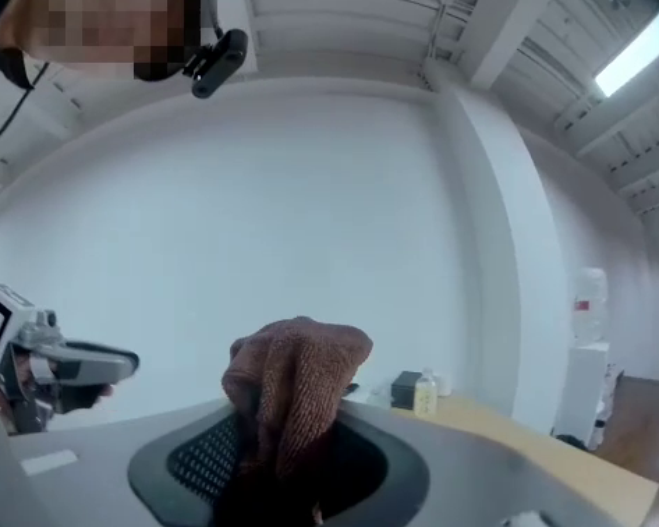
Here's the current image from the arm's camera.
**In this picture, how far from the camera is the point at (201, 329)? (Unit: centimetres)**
86 cm

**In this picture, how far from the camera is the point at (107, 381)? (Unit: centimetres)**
11 cm

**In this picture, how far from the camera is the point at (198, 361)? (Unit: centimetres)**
82 cm

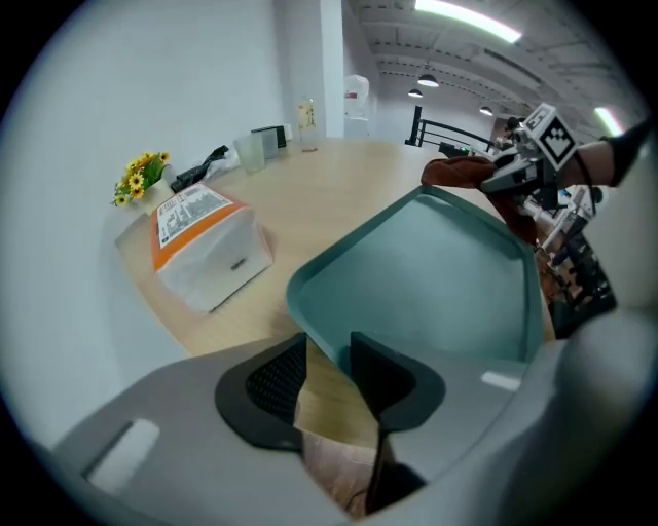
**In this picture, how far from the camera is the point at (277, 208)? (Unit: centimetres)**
25 cm

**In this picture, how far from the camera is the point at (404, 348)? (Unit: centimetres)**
7 cm

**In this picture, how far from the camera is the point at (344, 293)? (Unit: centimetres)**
14 cm

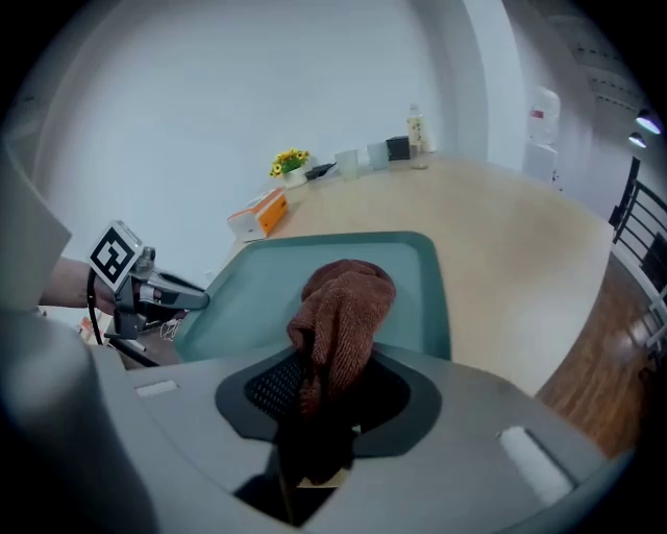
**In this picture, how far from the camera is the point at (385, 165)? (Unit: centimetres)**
54 cm

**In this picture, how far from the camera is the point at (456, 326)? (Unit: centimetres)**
11 cm

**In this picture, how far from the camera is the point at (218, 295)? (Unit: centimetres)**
24 cm

